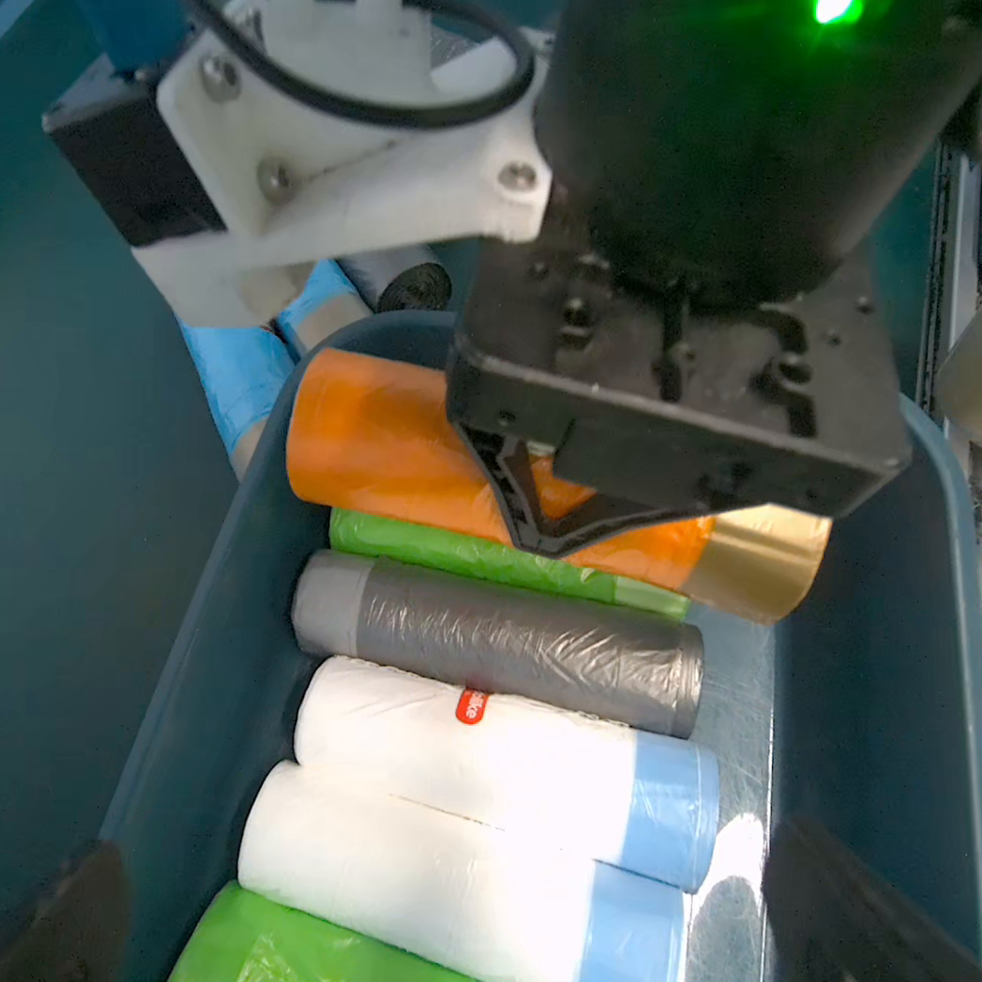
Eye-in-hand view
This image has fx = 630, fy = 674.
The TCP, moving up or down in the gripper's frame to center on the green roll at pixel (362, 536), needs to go 5 centimetres down.
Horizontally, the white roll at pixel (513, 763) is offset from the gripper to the right.
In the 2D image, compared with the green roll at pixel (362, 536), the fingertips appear lower.
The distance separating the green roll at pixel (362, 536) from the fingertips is 17 centimetres.
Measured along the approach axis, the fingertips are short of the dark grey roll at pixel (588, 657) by 11 centimetres.
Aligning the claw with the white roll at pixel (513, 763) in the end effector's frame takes 3 centimetres right and 9 centimetres down.
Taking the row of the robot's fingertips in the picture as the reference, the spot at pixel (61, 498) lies above it.
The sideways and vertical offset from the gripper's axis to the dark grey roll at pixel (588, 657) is 6 centimetres right and 7 centimetres down.
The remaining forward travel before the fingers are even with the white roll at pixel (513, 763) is 9 centimetres.
